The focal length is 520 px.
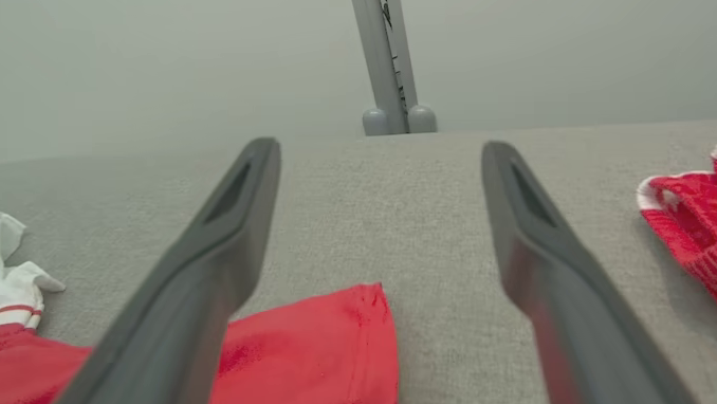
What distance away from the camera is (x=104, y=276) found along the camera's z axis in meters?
0.35

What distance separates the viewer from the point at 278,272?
31.1 centimetres

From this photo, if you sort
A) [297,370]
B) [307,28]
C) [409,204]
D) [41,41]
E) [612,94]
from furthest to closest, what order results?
[41,41]
[307,28]
[612,94]
[409,204]
[297,370]

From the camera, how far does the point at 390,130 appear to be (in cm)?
77.3

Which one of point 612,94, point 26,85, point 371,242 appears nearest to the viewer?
point 371,242

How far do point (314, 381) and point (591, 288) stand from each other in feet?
0.47

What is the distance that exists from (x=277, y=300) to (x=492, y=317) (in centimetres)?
11.4

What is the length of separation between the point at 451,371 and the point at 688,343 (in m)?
0.10

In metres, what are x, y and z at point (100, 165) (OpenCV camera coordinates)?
(-0.253, -0.037, 0.524)

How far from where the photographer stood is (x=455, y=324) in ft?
0.83

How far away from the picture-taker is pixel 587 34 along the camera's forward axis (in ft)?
1.98

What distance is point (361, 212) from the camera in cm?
34.6

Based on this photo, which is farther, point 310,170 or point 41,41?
point 41,41

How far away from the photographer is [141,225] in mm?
393

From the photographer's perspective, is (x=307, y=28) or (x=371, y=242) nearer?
(x=371, y=242)

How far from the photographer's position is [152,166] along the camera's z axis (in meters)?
0.49

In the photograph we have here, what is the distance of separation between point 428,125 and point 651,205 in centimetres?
49.8

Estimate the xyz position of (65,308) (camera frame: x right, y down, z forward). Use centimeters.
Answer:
(-17.6, 6.3, 33.2)

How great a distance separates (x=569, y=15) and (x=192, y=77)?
56.9 centimetres

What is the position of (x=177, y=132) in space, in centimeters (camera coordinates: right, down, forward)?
(-31.1, -12.1, 90.2)

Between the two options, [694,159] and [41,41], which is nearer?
[694,159]

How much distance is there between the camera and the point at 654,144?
352mm

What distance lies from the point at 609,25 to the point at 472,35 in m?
0.17
